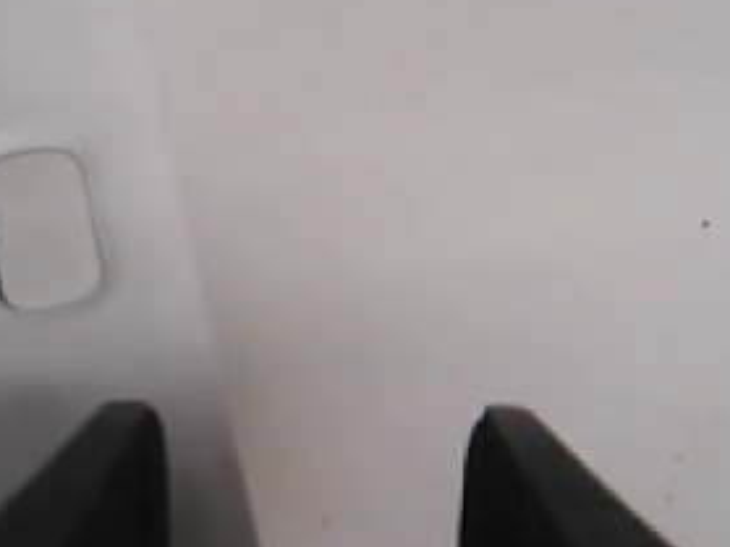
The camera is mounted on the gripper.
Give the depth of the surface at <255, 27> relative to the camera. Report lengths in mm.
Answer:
184 mm.
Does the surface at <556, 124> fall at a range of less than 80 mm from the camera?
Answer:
No.
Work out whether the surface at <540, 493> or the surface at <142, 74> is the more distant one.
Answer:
The surface at <142, 74>.
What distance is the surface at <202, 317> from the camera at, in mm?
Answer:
143 mm.
